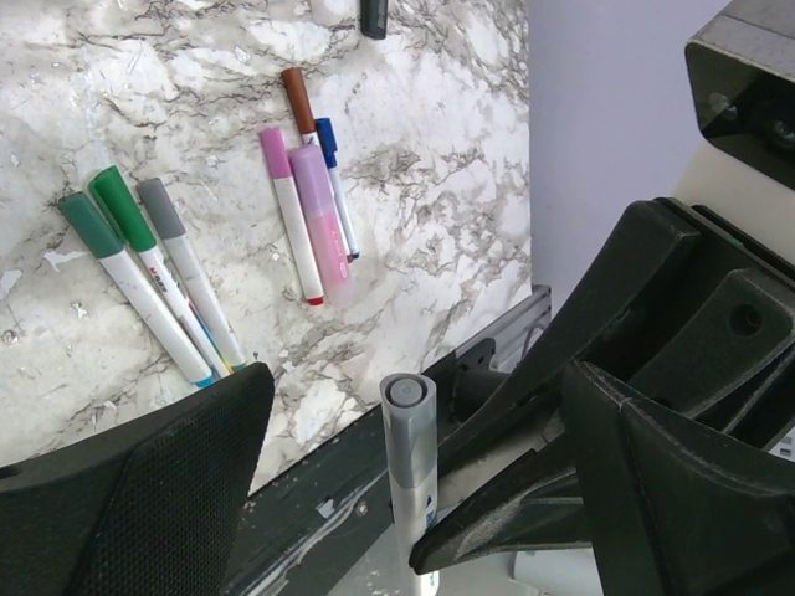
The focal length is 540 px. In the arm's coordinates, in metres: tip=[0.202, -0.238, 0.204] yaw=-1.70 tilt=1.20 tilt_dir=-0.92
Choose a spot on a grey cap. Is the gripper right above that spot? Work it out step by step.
Grey cap: pixel (153, 195)
Where the gripper would land: (45, 314)
Offset right in the image ≈ 0.051 m
Offset up in the image ≈ 0.054 m
Image right, in the arm's axes = (cos(yaw), sin(yaw)) = (cos(-1.70), sin(-1.70)) = (-0.129, -0.992)
Image up, in the arm's axes = (-sin(yaw), cos(yaw)) = (0.992, -0.129)
Move = offset right · image right + offset up · image up = 0.051 · (-0.129, -0.992) + 0.054 · (0.992, -0.129) = (0.047, -0.058) m
New position = tip + move = (0.202, -0.238) + (0.047, -0.058) = (0.249, -0.296) m
Distance to move = √(0.047² + (-0.058)²) = 0.075 m
Lined up (within 0.02 m)? 0.075 ≥ 0.02, so no
